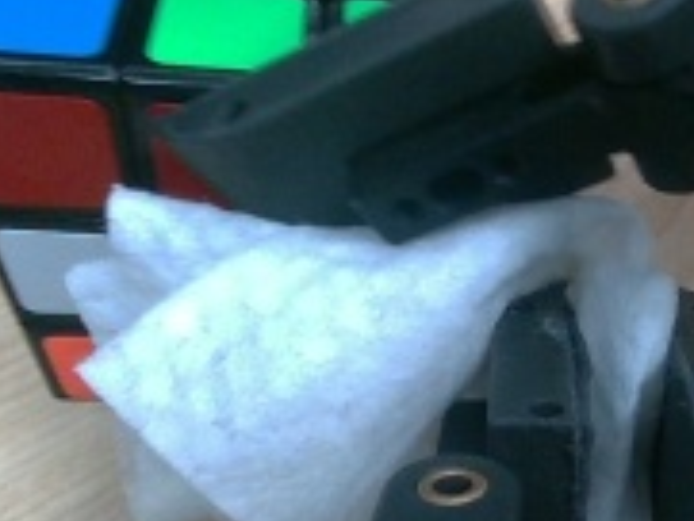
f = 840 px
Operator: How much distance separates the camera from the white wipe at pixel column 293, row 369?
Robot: 0.091 m
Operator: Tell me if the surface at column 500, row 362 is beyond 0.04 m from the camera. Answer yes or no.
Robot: Yes
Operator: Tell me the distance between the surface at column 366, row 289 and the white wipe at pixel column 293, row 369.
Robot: 0.012 m
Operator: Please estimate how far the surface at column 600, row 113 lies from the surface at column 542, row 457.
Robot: 0.033 m
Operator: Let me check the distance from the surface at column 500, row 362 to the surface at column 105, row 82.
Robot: 0.045 m
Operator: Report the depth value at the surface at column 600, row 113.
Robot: 0.064 m
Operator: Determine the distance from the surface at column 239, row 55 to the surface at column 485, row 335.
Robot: 0.040 m
